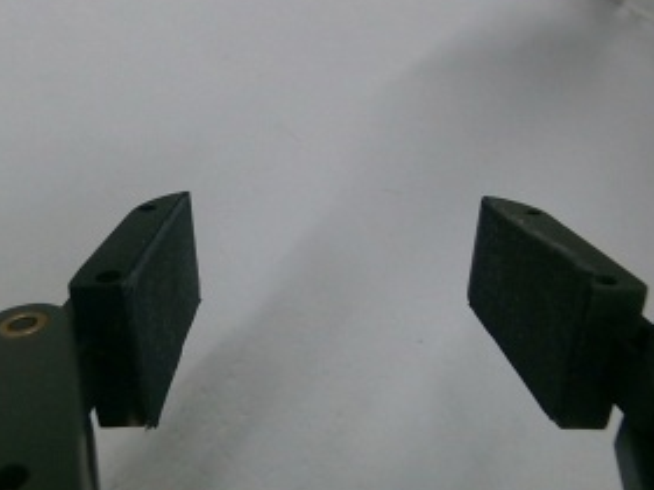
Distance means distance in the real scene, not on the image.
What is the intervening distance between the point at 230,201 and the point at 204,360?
0.06m

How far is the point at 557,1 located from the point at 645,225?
0.16 m

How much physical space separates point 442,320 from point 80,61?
0.16 m

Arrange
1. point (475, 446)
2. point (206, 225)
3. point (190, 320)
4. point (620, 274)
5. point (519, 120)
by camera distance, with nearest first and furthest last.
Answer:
point (620, 274), point (190, 320), point (475, 446), point (206, 225), point (519, 120)

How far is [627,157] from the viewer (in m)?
0.23

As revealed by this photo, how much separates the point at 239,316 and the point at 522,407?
0.279 feet

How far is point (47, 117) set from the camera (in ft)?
0.55

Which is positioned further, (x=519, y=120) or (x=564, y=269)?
(x=519, y=120)

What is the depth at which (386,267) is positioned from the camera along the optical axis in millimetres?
164

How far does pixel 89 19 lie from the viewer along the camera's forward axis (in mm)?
201

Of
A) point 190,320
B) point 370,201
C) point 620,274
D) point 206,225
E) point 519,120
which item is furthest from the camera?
point 519,120

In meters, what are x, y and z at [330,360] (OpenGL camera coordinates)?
(0.001, -0.032, -0.142)

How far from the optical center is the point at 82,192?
154mm

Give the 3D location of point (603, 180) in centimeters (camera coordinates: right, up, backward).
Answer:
(11.4, 2.6, -21.4)

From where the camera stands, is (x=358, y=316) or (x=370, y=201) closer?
(x=358, y=316)

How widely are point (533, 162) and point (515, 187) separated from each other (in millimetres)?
20

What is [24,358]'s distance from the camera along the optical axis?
64 mm

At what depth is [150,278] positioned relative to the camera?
0.261 feet

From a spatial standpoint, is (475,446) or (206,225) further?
(206,225)

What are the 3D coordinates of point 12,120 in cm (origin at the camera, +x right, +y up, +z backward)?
(-10.6, 4.2, -16.4)

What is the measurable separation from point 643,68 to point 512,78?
88mm

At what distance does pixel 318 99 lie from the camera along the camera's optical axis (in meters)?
0.20

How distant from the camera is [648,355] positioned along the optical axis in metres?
0.07
